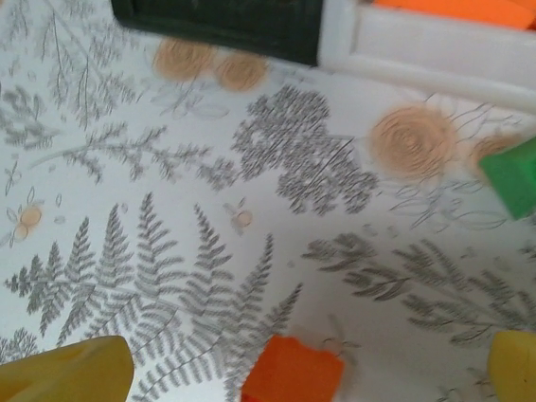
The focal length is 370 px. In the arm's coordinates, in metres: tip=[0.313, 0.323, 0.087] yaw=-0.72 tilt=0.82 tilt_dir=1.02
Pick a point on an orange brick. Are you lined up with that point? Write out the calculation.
Orange brick: at (287, 380)
Where the gripper would land, going straight down: (337, 351)
Offset right in the image ≈ -0.018 m
Offset up in the image ≈ -0.010 m
Image right, in the arm's axes = (cos(yaw), sin(yaw)) = (cos(-0.72), sin(-0.72)) = (0.752, -0.659)
Image up, in the arm's axes = (-sin(yaw), cos(yaw)) = (0.659, 0.752)
Move = offset right × image right + offset up × image up = -0.018 × (0.752, -0.659) + (-0.010) × (0.659, 0.752) = (-0.020, 0.004) m
New position = tip + move = (0.313, 0.323) + (-0.020, 0.004) = (0.293, 0.327) m
Length of the move = √((-0.020)² + 0.004²) = 0.02040 m
Lined up (within 0.02 m)? 0.02040 ≥ 0.02, so no
